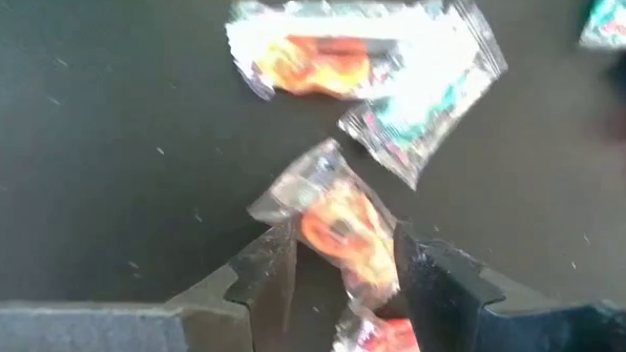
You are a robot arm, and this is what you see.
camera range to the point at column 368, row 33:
12.6 centimetres
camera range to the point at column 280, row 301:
7.9 centimetres
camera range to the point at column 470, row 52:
14.8 centimetres
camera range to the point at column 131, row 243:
10.9 centimetres
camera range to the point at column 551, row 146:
16.6 centimetres
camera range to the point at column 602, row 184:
17.7 centimetres
